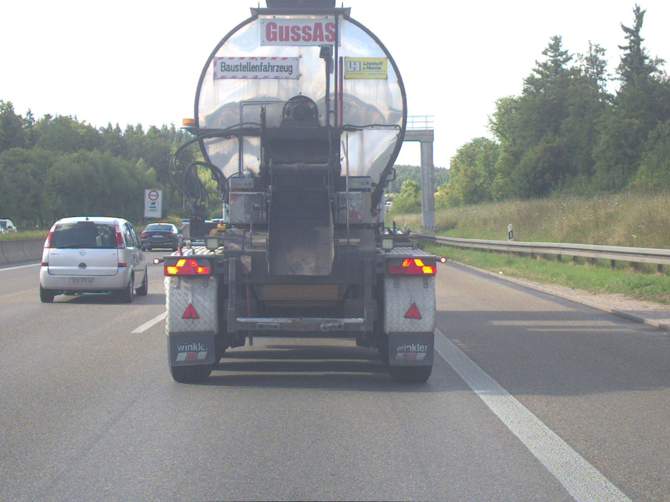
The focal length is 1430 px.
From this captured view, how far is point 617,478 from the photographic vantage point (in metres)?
8.54

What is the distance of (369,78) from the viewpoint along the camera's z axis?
43.3 feet

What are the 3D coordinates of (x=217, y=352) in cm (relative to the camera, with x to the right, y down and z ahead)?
(-103, 88, 1256)

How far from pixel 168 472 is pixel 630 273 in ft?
81.6

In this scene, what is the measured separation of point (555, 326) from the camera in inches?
814

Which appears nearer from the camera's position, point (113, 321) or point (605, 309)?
point (113, 321)

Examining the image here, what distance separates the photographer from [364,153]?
43.5 feet

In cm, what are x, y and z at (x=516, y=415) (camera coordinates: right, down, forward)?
(141, 128, 1123)

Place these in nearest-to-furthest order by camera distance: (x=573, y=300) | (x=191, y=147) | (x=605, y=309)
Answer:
(x=191, y=147)
(x=605, y=309)
(x=573, y=300)

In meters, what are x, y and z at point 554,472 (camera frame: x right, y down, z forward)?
(1.33, 1.33, 8.72)

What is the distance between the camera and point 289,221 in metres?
13.0

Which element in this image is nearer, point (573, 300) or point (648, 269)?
point (573, 300)

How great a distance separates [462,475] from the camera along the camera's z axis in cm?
868

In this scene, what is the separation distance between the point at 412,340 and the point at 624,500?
15.8 feet

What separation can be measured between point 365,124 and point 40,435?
468cm

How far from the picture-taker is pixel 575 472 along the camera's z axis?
870 centimetres

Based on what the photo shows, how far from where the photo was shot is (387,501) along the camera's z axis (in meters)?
7.78

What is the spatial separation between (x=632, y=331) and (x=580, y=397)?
25.2 feet

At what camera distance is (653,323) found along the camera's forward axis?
21.7m

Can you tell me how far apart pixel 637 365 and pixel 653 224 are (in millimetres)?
28513

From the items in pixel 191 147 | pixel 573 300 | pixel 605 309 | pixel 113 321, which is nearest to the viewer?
pixel 191 147

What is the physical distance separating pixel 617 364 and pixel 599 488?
23.2ft

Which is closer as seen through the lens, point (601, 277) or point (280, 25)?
point (280, 25)
